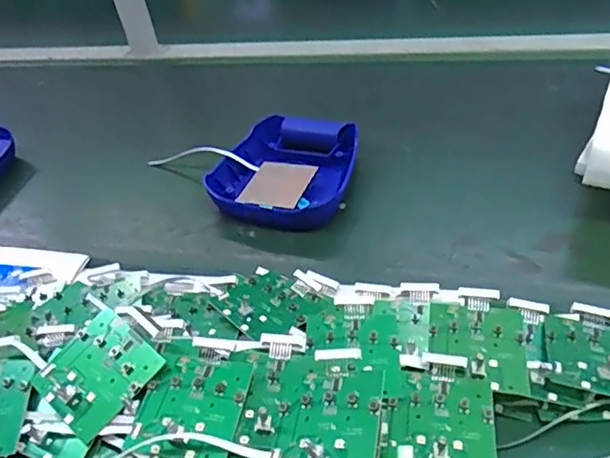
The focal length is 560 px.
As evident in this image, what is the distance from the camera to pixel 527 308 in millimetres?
489

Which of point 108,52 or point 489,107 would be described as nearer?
point 489,107

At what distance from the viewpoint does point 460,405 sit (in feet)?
1.361

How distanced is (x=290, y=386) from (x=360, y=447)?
3.11 inches

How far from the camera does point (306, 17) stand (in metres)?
1.409

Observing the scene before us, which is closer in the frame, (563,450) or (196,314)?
(563,450)

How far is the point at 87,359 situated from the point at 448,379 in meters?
0.281

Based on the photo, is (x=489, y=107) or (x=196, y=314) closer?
(x=196, y=314)

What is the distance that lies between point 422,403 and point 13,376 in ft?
1.046

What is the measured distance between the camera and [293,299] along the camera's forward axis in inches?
20.92

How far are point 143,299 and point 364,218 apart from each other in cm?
26.3

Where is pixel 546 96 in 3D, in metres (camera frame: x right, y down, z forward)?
(0.343, -0.187, 0.801)

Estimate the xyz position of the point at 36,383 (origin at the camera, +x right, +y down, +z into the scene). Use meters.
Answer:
(-0.209, 0.120, 0.438)

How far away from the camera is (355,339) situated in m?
0.463

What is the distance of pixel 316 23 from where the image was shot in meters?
1.408

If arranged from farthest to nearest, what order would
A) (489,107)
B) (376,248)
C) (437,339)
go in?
1. (489,107)
2. (376,248)
3. (437,339)

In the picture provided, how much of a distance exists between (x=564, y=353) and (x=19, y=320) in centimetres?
49.4

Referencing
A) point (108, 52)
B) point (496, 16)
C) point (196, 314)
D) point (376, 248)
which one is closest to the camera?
point (196, 314)

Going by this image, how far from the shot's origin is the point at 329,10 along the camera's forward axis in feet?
4.582

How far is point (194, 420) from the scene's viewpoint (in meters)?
0.403

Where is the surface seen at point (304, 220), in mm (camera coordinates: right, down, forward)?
(0, -10, 649)

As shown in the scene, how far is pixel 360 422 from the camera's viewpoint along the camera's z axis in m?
0.375

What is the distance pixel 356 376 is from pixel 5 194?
618 mm
